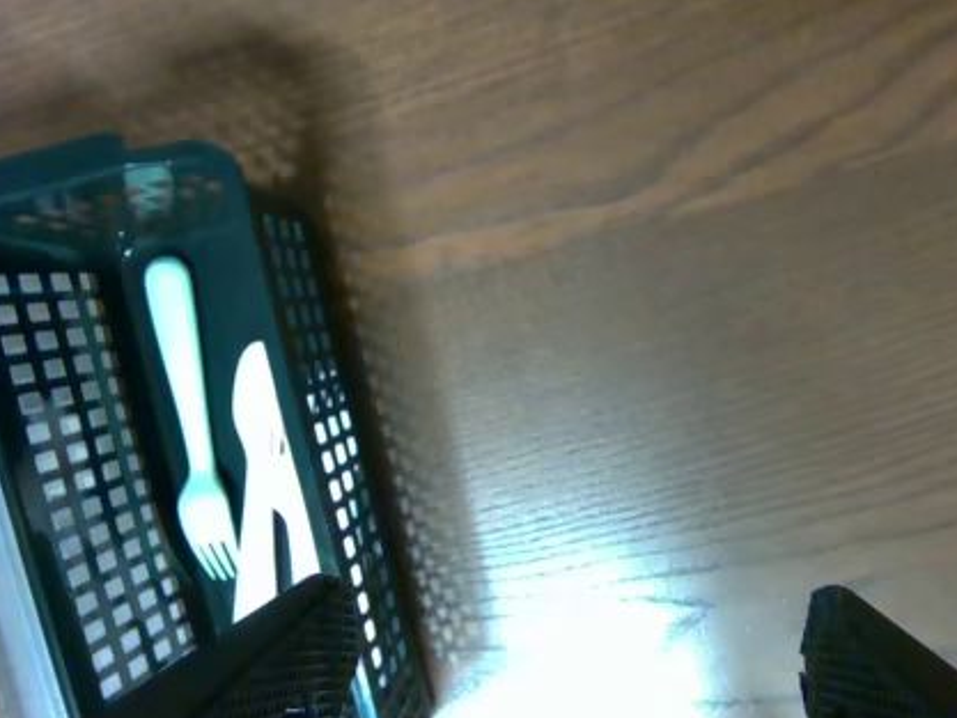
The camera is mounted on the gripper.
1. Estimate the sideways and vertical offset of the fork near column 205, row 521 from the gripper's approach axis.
Left 7.0 inches, then down 5.6 inches
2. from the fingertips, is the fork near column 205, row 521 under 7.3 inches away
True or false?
False
